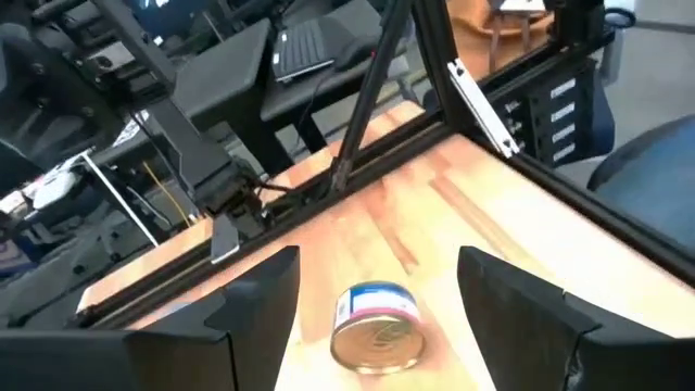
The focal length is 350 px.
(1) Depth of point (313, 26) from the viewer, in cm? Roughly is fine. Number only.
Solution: 109
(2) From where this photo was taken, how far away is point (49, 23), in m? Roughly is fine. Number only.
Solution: 0.16
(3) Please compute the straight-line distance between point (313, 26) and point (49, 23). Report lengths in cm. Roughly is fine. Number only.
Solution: 104
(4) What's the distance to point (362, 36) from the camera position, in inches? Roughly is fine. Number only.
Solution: 32
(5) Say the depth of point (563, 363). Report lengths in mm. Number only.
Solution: 61
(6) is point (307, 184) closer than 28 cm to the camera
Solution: No.
